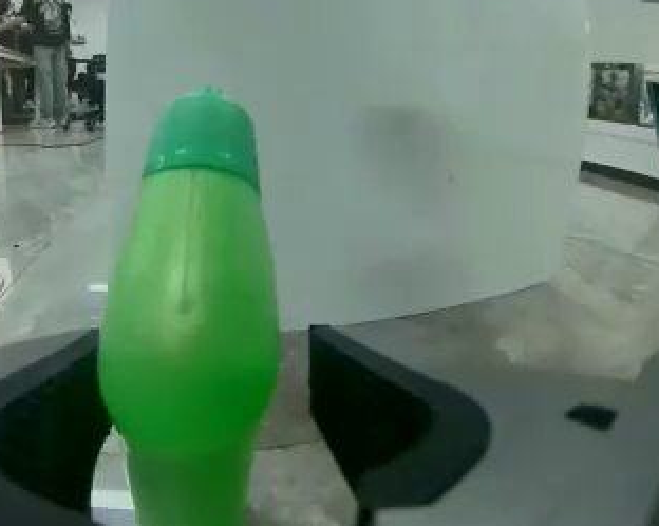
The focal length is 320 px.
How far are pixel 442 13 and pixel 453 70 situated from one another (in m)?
0.062

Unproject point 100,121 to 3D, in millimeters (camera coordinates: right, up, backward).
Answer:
(-2094, 1257, -2246)

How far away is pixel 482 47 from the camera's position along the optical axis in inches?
12.54

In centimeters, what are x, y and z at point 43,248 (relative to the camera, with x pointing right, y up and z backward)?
(-46.6, -0.5, -40.1)

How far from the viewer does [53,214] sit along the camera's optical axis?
519 millimetres

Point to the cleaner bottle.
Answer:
(189, 326)

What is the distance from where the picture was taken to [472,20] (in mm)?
298

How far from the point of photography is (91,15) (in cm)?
290.6

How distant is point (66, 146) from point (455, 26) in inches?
71.95

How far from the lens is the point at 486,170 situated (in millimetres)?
402

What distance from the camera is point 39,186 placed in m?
0.648

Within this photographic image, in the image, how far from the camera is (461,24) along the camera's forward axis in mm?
296

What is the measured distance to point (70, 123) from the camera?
211.4cm
